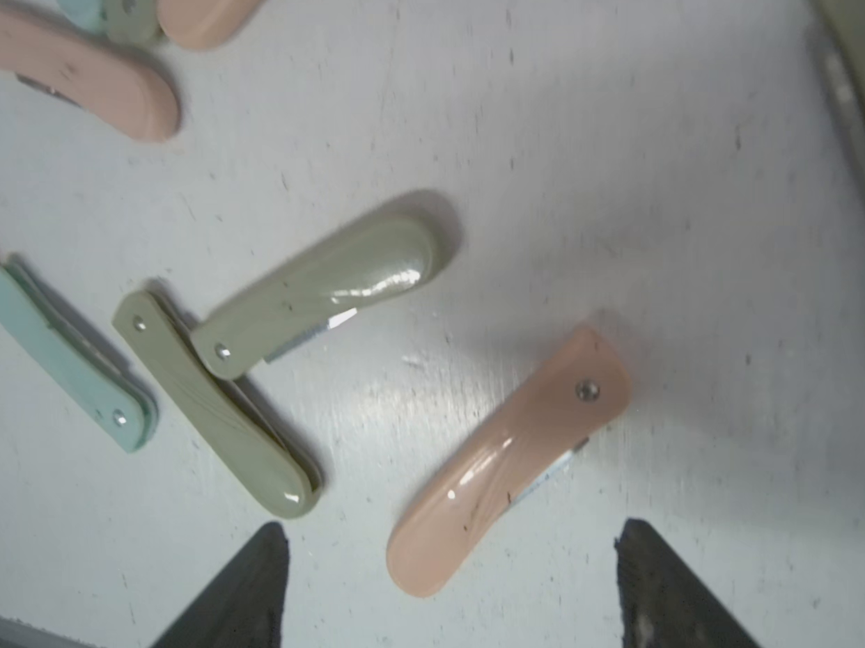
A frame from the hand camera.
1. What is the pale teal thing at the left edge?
A folding knife.
2. How much further along its pointing direction must the tool tip go to reach the level of the peach knife located at (509, 462)?
about 2.9 cm
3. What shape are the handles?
They are long and slightly curved, with rounded ends.
4. How far should you strafe to line up with the peach knife located at (509, 462)?
right 2.1 cm
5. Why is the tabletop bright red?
It isn't; it's whitish-grey with dark flecks.
